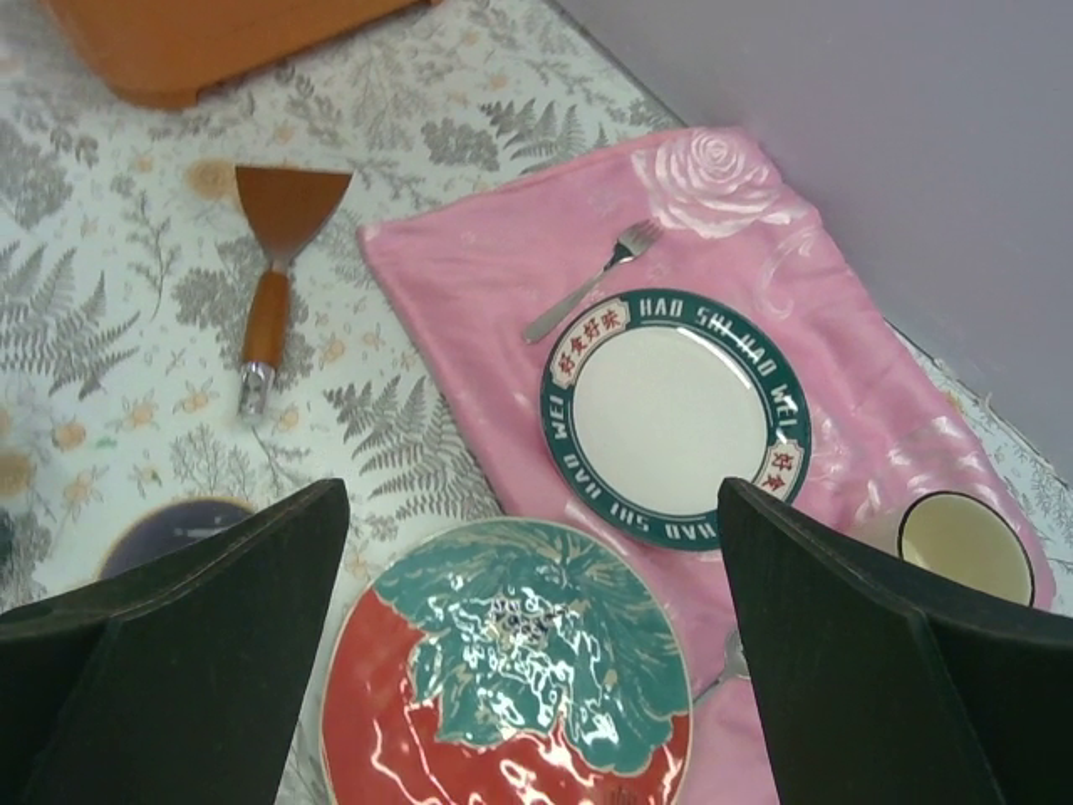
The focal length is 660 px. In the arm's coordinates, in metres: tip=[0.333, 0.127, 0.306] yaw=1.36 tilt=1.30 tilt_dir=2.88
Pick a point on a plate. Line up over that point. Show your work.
Plate: pixel (508, 669)
Spot straight below the gripper: (458, 626)
Offset right in the image ≈ 0.032 m
Offset up in the image ≈ -0.024 m
Image right, in the arm's axes = (cos(yaw), sin(yaw)) = (cos(1.36), sin(1.36)) = (0.209, 0.978)
Image up, in the arm's axes = (-sin(yaw), cos(yaw)) = (-0.978, 0.209)
Move = offset right · image right + offset up · image up = 0.032 · (0.209, 0.978) + (-0.024) · (-0.978, 0.209) = (0.030, 0.026) m
New position = tip + move = (0.333, 0.127) + (0.030, 0.026) = (0.363, 0.153) m
Length of the move = √(0.030² + 0.026²) = 0.040 m
Lined up to begin with (within 0.02 m)? 0.040 ≥ 0.02, so no
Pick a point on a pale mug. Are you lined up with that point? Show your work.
Pale mug: pixel (951, 535)
Spot straight below the gripper: (458, 626)
Offset right in the image ≈ 0.295 m
Offset up in the image ≈ 0.051 m
Image right, in the arm's axes = (cos(yaw), sin(yaw)) = (cos(1.36), sin(1.36)) = (0.209, 0.978)
Image up, in the arm's axes = (-sin(yaw), cos(yaw)) = (-0.978, 0.209)
Move = offset right · image right + offset up · image up = 0.295 · (0.209, 0.978) + 0.051 · (-0.978, 0.209) = (0.012, 0.299) m
New position = tip + move = (0.333, 0.127) + (0.012, 0.299) = (0.345, 0.426) m
Length of the move = √(0.012² + 0.299²) = 0.299 m
Lined up (within 0.02 m)? 0.299 ≥ 0.02, so no
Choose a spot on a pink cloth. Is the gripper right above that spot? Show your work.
Pink cloth: pixel (466, 272)
Spot straight below the gripper: (458, 626)
Offset right in the image ≈ -0.007 m
Offset up in the image ≈ 0.256 m
Image right, in the arm's axes = (cos(yaw), sin(yaw)) = (cos(1.36), sin(1.36)) = (0.209, 0.978)
Image up, in the arm's axes = (-sin(yaw), cos(yaw)) = (-0.978, 0.209)
Move = offset right · image right + offset up · image up = -0.007 · (0.209, 0.978) + 0.256 · (-0.978, 0.209) = (-0.252, 0.047) m
New position = tip + move = (0.333, 0.127) + (-0.252, 0.047) = (0.081, 0.174) m
Length of the move = √((-0.252)² + 0.047²) = 0.256 m
Lined up (within 0.02 m)? 0.256 ≥ 0.02, so no
